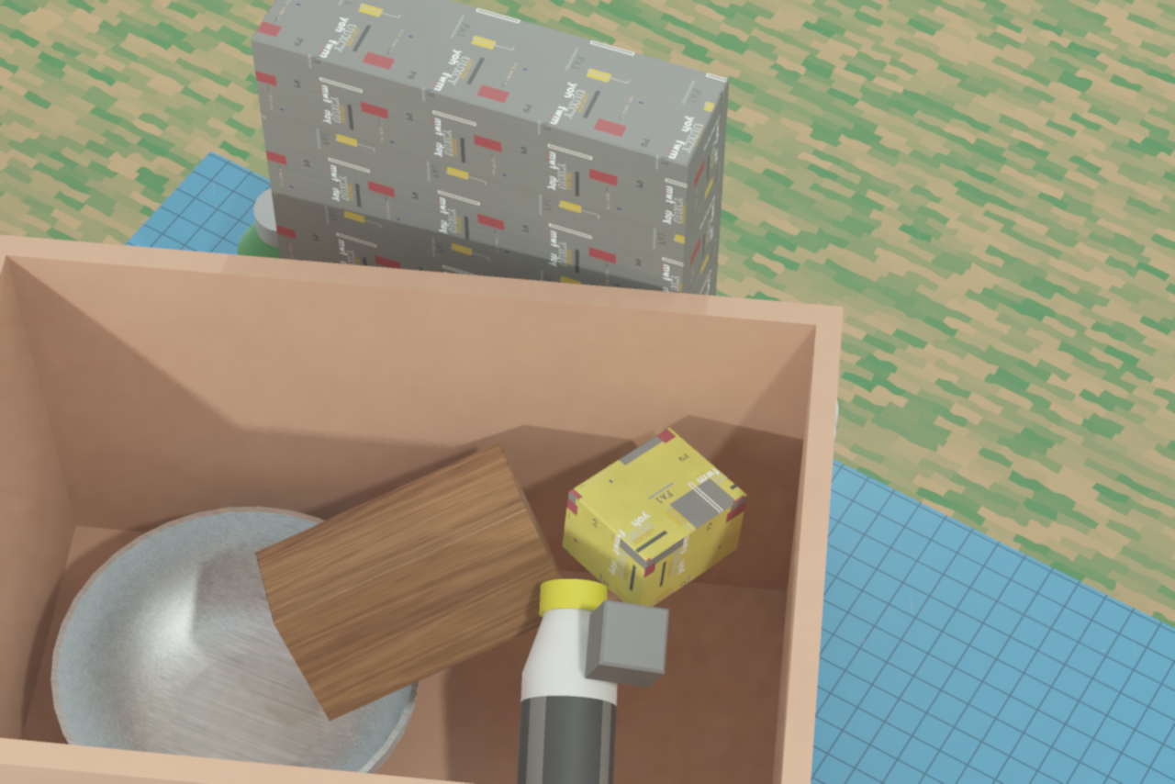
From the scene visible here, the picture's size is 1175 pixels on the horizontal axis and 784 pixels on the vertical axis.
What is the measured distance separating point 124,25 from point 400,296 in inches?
50.84

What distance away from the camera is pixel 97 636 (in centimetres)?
136.3

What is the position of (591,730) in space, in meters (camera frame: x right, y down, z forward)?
(0.002, 0.147, 1.246)

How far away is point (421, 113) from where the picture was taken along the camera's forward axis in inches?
48.08

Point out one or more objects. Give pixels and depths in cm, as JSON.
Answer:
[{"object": "box", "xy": [654, 520], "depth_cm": 125.7}]

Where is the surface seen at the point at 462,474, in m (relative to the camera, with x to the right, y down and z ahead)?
(-0.057, 0.037, 1.301)

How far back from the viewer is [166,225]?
155.7 cm

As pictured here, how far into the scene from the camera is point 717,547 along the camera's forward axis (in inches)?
50.57

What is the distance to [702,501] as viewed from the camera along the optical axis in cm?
126.6

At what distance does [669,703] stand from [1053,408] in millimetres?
929

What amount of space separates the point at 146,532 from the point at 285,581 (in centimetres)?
11.4

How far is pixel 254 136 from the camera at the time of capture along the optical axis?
2.402 meters

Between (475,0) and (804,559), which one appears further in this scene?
(475,0)

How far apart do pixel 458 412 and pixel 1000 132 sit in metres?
1.179

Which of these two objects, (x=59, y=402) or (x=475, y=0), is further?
(x=475, y=0)

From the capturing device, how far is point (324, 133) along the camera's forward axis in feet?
4.126

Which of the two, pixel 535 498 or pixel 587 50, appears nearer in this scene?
pixel 587 50

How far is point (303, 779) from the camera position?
1.110 m
